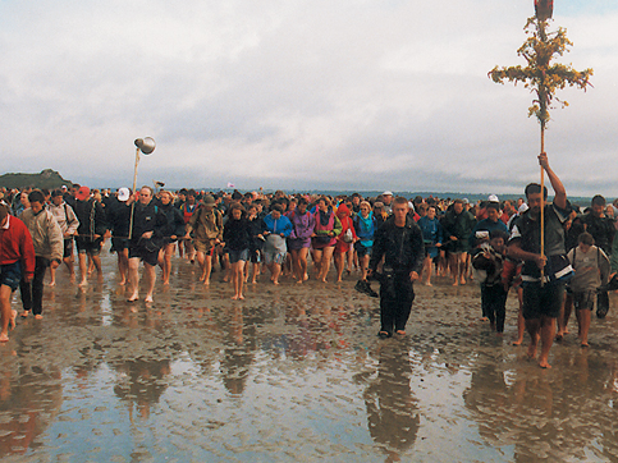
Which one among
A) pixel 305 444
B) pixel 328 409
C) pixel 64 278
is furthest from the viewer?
pixel 64 278

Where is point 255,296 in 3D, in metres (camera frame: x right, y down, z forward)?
(-1.00, 1.21, 13.12)

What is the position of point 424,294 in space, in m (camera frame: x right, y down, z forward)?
(2.26, 1.24, 13.65)

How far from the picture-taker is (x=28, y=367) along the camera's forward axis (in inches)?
284

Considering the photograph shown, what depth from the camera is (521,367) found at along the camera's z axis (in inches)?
294

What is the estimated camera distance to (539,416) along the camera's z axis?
18.6 ft

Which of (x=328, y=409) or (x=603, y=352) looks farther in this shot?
(x=603, y=352)

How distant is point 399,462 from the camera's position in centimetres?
462

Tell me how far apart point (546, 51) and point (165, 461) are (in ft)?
37.2

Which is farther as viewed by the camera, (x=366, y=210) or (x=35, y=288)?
(x=366, y=210)

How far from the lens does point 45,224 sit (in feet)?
35.6

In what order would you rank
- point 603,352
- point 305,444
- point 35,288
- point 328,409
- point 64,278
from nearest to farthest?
1. point 305,444
2. point 328,409
3. point 603,352
4. point 35,288
5. point 64,278

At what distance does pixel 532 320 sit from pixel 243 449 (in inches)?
162

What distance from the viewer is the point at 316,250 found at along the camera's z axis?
15.9 meters

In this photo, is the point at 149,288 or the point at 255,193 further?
the point at 255,193

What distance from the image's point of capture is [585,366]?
7560 millimetres

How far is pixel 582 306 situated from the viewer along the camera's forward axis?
8.63 metres

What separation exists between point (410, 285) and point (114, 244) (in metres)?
6.39

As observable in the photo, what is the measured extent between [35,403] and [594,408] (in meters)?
4.75

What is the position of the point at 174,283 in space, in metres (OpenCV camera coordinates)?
(-2.81, 1.10, 14.88)

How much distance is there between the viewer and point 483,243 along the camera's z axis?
9.70 meters

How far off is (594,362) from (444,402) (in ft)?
8.59

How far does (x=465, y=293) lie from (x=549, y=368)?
257 inches
